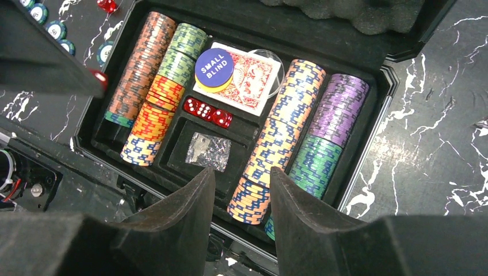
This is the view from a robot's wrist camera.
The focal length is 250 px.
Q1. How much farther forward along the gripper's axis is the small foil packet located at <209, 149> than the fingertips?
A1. 11.0 cm

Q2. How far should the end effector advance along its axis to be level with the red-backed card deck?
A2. 14.0 cm

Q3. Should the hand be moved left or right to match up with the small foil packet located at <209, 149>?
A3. Left

